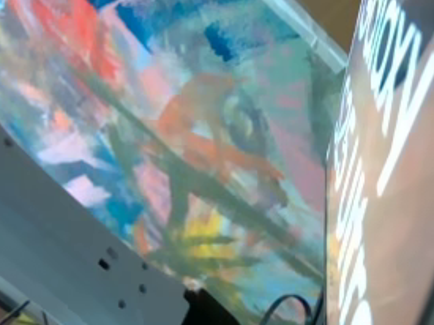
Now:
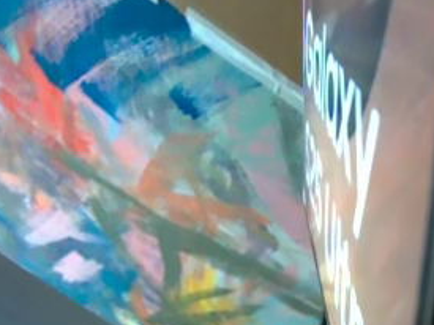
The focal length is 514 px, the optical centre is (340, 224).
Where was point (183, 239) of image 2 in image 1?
[195, 181]
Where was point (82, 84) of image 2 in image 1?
[118, 7]
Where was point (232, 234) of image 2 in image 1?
[244, 184]
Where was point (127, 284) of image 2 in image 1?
[131, 217]
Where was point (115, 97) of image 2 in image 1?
[150, 25]
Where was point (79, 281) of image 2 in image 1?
[85, 206]
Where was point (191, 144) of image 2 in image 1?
[218, 86]
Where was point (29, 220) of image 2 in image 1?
[44, 137]
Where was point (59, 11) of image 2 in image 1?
out of view
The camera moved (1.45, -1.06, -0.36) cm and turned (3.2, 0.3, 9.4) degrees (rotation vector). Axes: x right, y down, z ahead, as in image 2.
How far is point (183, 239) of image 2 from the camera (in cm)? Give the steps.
Same point in image 1: (195, 181)
Lens distortion: small
Without the rotation = (195, 181) rotated by (-3.2, -0.3, -9.4) degrees = (190, 234)
Shift in x = 190 − 183 = 7 px, too small to triangulate
Depth by eye ≈ 113.7 cm
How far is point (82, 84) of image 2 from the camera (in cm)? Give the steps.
Same point in image 1: (118, 7)
Lens distortion: small
Without the rotation = (118, 7) rotated by (-3.2, -0.3, -9.4) degrees = (90, 78)
Shift in x = 90 − 82 = 8 px, too small to triangulate
Depth by eye ≈ 89.3 cm
